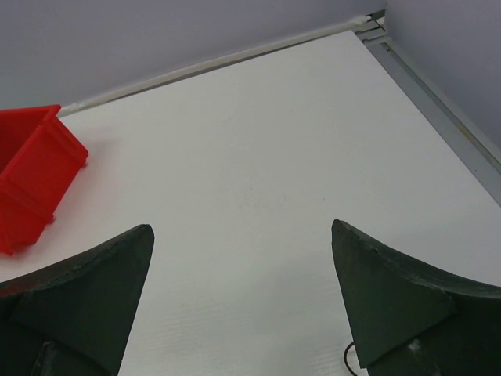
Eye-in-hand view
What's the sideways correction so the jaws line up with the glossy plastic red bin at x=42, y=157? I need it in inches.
Left 9.6 in
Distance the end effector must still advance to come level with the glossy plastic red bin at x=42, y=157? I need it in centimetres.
18.5 cm
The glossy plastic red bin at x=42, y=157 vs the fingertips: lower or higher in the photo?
Higher
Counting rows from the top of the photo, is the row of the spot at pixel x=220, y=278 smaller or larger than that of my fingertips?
Larger
